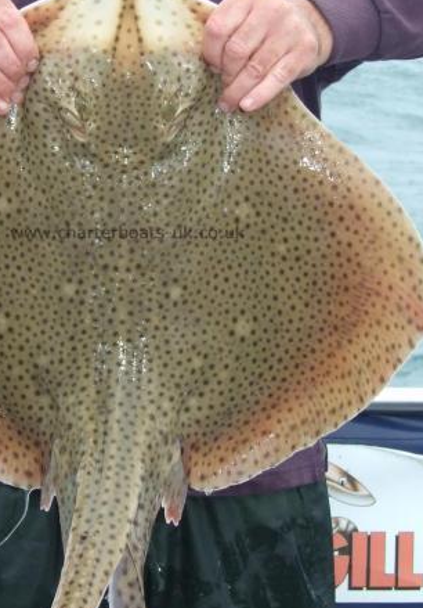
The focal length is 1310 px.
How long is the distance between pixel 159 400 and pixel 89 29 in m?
0.57

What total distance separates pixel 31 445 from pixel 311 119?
0.68 m

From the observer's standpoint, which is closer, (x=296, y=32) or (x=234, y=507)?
(x=296, y=32)

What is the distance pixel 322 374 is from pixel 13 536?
796 millimetres

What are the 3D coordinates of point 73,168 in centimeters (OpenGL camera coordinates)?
(-21, 21, -197)

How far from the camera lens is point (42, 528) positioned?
2.52 m

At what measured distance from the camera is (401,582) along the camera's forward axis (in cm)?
360

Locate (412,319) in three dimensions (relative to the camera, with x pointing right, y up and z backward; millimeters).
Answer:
(306, -23, -2025)

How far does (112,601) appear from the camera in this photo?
2.03m

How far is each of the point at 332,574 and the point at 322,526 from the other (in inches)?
4.7

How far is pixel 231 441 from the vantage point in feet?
6.86

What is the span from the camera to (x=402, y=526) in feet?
11.8

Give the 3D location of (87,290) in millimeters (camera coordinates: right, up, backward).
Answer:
(-190, 21, -2010)

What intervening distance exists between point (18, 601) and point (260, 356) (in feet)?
2.63

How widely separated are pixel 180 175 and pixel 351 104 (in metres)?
20.3

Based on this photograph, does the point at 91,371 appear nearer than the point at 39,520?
Yes

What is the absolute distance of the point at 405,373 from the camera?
10742mm

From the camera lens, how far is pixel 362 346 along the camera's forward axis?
205 centimetres

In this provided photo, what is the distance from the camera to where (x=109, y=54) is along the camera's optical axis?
194cm

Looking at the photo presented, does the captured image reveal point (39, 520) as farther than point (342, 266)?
Yes

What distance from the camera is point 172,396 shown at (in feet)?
6.67
